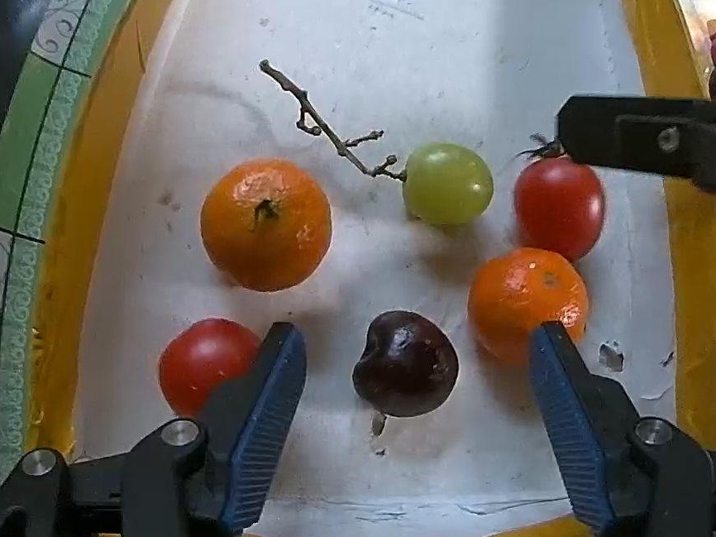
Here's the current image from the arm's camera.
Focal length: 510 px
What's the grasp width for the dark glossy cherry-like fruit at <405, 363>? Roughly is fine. approximately 29 mm
